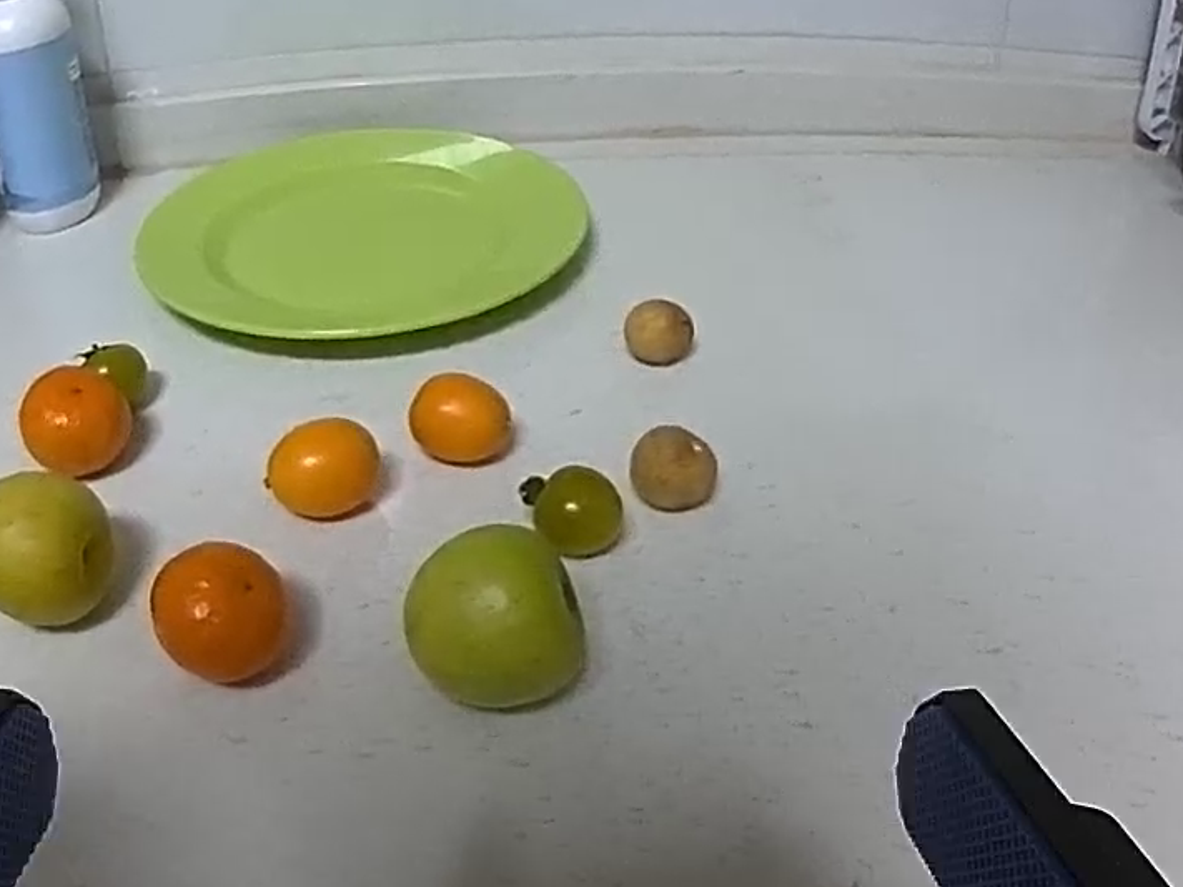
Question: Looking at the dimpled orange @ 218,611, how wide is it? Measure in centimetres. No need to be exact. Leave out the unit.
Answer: 4

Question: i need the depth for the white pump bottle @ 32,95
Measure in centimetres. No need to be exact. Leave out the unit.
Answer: 50

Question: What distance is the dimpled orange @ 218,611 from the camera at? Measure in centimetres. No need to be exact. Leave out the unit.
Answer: 27

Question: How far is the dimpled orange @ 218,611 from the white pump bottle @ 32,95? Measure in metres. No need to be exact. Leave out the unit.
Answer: 0.36

